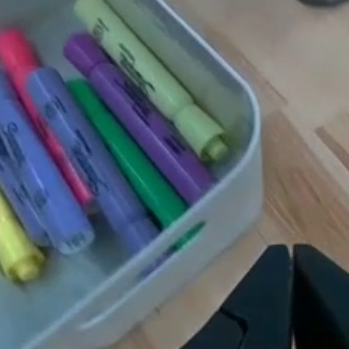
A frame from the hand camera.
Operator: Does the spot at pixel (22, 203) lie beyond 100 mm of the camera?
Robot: yep
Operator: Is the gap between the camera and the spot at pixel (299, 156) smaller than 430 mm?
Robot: yep
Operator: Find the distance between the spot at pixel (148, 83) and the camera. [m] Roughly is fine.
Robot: The depth is 0.26 m.
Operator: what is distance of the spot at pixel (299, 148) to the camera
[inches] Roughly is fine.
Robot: That's 10 in.
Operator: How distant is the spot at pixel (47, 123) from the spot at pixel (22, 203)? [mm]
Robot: Straight line: 40 mm.
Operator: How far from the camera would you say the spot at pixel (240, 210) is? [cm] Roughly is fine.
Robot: I'd estimate 20 cm.
